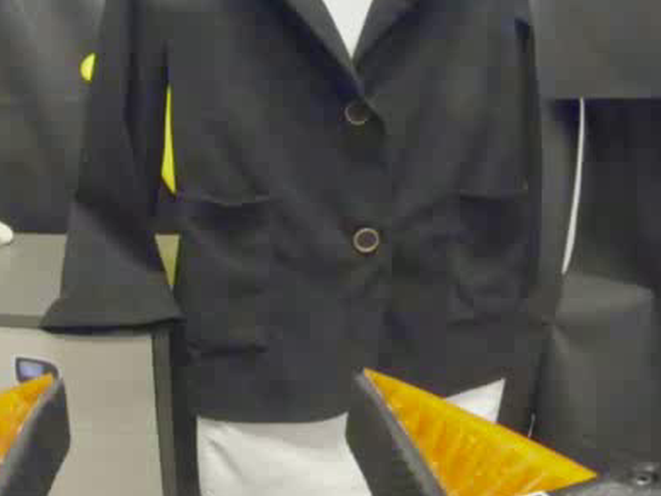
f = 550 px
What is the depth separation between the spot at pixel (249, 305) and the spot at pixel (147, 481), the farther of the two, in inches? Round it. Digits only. 3
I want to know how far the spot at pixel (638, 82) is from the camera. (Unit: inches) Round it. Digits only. 32
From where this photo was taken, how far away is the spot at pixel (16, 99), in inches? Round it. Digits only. 30
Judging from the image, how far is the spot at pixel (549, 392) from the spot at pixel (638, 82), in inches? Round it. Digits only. 31
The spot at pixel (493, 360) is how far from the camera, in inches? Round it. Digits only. 21
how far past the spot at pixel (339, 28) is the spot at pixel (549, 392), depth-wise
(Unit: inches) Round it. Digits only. 29
